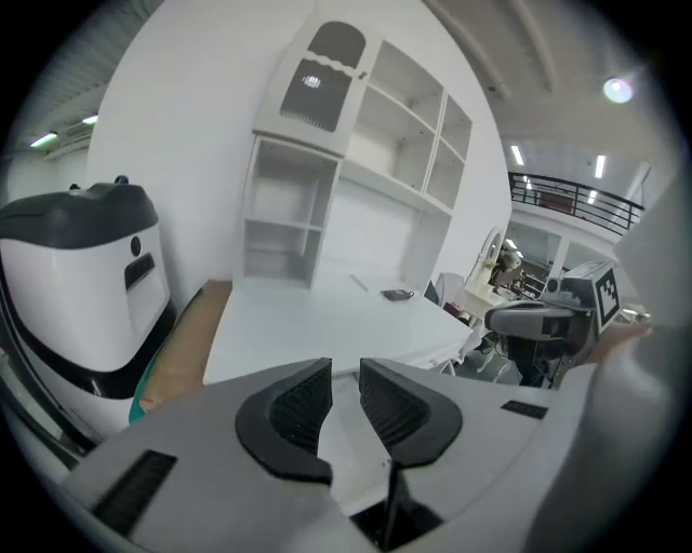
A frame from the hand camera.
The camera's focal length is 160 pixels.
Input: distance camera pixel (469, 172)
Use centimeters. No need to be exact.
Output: approx. 106 cm
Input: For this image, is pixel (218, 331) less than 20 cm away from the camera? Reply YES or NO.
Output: NO
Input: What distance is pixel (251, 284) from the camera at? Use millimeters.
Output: approx. 568 mm
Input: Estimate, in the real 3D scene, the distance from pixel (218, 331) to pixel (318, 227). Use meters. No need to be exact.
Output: approx. 0.44 m
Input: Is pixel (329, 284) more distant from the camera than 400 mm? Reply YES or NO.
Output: YES
